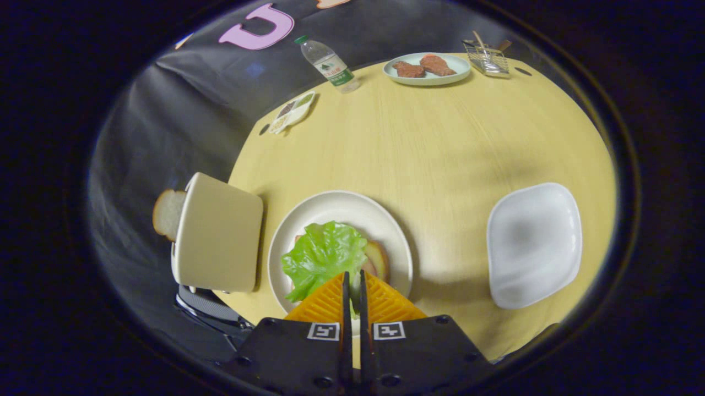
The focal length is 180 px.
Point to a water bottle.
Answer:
[329,64]

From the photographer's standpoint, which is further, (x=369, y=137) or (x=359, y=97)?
(x=359, y=97)

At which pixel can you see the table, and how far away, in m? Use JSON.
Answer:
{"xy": [440, 148], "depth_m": 0.216}

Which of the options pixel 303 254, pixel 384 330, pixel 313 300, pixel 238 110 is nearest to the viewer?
pixel 384 330

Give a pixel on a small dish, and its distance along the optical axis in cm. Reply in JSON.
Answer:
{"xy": [292, 111], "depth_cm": 45.3}

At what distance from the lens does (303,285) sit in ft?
0.60

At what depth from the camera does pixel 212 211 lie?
0.23 m

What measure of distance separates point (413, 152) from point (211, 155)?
892 mm

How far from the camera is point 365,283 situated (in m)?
0.12

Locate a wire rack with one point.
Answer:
[486,57]

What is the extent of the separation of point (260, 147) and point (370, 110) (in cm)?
39.6

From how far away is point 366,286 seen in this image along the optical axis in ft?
0.39

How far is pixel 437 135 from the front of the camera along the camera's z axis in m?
0.23

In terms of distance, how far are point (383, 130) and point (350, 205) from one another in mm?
159

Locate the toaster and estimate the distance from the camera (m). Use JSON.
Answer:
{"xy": [218, 232], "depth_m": 0.232}

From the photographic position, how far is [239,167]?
1.786 feet

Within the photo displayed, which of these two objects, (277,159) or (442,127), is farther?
(277,159)

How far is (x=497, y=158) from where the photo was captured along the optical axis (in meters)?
0.17

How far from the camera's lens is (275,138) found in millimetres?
472

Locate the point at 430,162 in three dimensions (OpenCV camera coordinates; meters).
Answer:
(0.096, -0.064, 0.217)

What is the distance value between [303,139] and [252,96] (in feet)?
1.99

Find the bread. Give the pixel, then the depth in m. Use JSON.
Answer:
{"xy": [379, 259], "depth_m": 0.182}

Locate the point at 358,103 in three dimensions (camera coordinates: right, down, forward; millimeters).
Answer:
(2, -260, 344)
